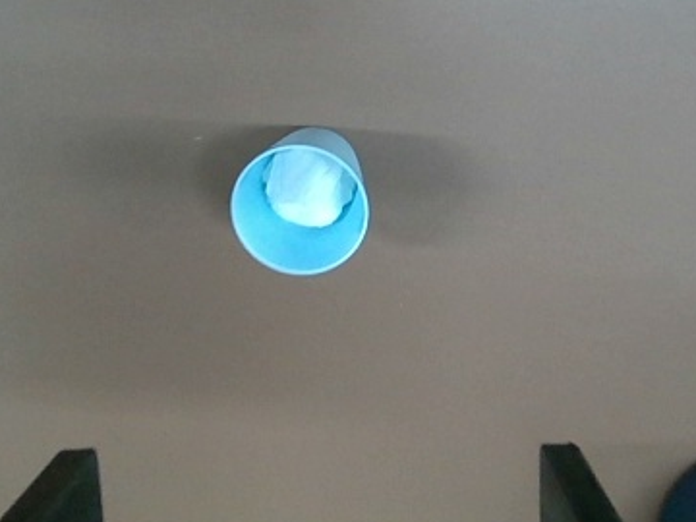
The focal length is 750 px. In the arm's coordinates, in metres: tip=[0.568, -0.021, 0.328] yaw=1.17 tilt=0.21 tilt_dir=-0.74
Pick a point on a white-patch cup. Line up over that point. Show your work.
White-patch cup: at (304, 203)
Going straight down, the gripper lands at: (384, 119)
Gap right in the image ≈ -0.049 m
Gap up in the image ≈ -0.048 m
Image right, in the arm's axes = (cos(yaw), sin(yaw)) = (cos(1.17), sin(1.17)) = (0.390, 0.921)
Image up, in the arm's axes = (-sin(yaw), cos(yaw)) = (-0.921, 0.390)
Move = gap right × image right + gap up × image up = -0.049 × (0.390, 0.921) + (-0.048) × (-0.921, 0.390) = (0.025, -0.064) m
Target = tip + move = (0.568, -0.021) + (0.025, -0.064) = (0.593, -0.085) m
Distance to move = √(0.025² + (-0.064)²) = 0.069 m
Lined up before moving (within 0.02 m)? 0.069 ≥ 0.02, so no
